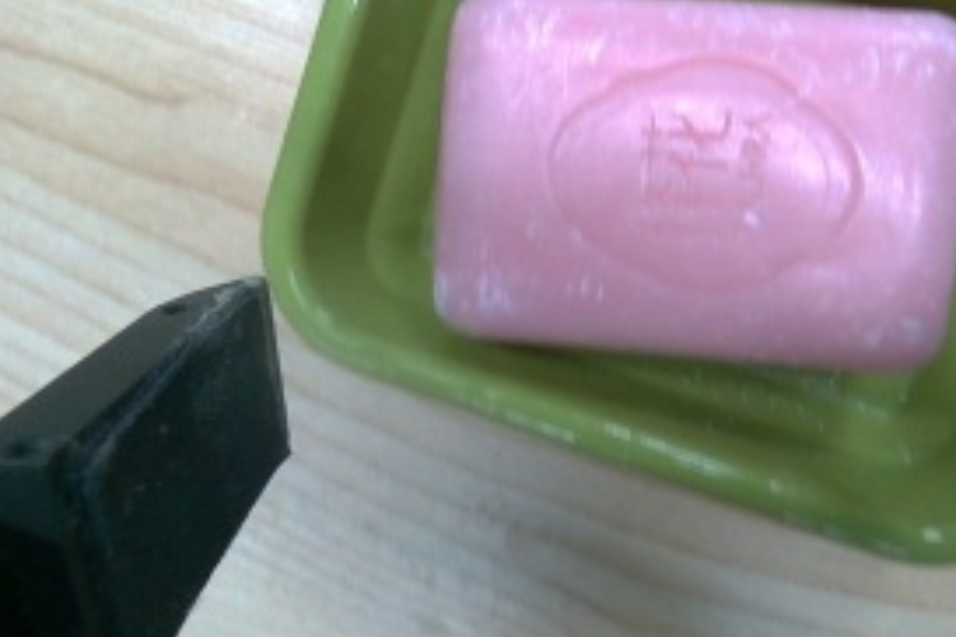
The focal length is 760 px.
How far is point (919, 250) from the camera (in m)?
0.100
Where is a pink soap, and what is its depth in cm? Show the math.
Position in the image: (702, 204)
Opposite edges: (693, 356), (717, 0)
Span in the image = sqrt((717 - 693)**2 + (356 - 0)**2) = 357 px
True span ~ 4.8 cm
Distance from the camera = focal length * true span / span in the image = 760 * 4.8 / 357 = 10.2 cm
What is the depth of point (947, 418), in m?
0.130
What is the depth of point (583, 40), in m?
0.100
